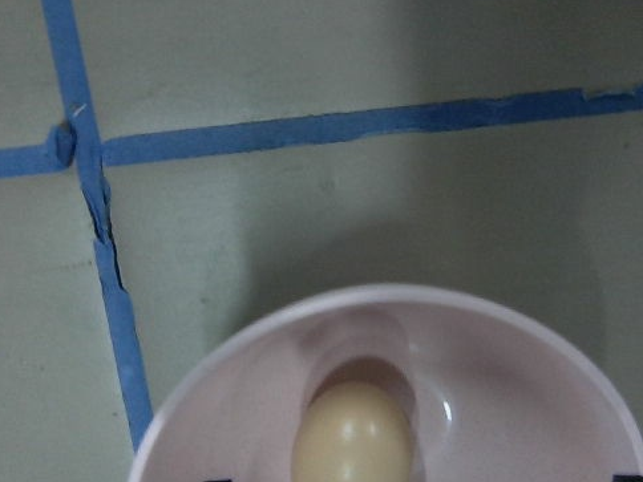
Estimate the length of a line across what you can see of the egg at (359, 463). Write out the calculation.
True size ≈ 4.0 cm
Edges: (291, 463), (411, 463)
Apparent size = 411 − 291 = 120 px
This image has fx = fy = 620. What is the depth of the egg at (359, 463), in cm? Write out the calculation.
Depth = focal length × true size ÷ apparent size = 620 × 4.0 ÷ 120 = 20.7 cm
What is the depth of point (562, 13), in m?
0.211
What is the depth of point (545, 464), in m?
0.210
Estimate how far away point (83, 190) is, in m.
0.217
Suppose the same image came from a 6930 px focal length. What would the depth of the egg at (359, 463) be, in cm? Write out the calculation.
Depth = focal length × true size ÷ apparent size = 6930 × 4.0 ÷ 120 = 231.0 cm
